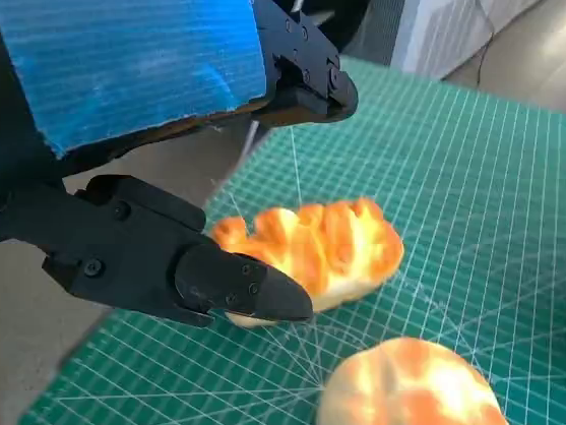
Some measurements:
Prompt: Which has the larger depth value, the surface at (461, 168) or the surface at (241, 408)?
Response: the surface at (461, 168)

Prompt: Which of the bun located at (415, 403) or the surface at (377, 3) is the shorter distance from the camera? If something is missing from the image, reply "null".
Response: the bun located at (415, 403)

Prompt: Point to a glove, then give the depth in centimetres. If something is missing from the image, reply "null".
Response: null

